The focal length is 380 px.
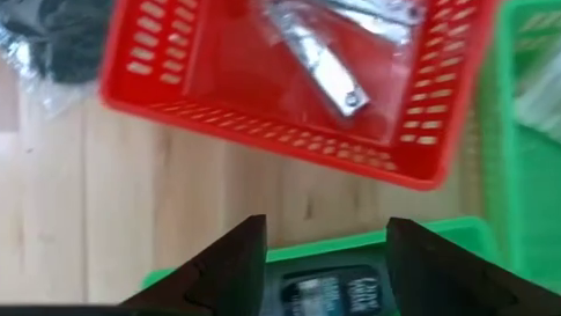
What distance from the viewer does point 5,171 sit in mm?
239

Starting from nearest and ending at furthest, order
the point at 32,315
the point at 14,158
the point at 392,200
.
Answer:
the point at 32,315 → the point at 392,200 → the point at 14,158

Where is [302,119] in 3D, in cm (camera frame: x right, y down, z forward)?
(1.2, -2.1, 20.8)

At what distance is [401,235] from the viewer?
9.0 cm

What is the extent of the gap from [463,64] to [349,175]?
84mm

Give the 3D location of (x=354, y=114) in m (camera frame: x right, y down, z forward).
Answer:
(0.038, -0.023, 0.194)

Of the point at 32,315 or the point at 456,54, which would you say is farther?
the point at 456,54

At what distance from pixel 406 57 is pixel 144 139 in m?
0.157

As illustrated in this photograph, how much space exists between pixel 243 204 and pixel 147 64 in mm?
91

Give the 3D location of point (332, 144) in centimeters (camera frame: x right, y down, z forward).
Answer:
(2.6, -0.7, 18.8)

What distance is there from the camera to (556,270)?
0.195m

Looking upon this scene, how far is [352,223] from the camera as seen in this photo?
0.692 feet

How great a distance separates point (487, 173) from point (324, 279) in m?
0.094

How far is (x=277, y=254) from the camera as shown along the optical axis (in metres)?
0.160

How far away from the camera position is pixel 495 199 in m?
0.162

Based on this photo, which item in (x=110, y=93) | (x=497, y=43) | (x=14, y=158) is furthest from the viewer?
(x=14, y=158)

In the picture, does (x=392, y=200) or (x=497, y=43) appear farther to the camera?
(x=392, y=200)

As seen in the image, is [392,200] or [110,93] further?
[392,200]

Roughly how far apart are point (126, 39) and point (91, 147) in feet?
0.291

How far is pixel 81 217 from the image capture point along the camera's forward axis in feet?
0.766

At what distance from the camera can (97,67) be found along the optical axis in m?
0.226

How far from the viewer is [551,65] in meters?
0.158

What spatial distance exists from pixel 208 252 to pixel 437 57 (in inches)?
5.88
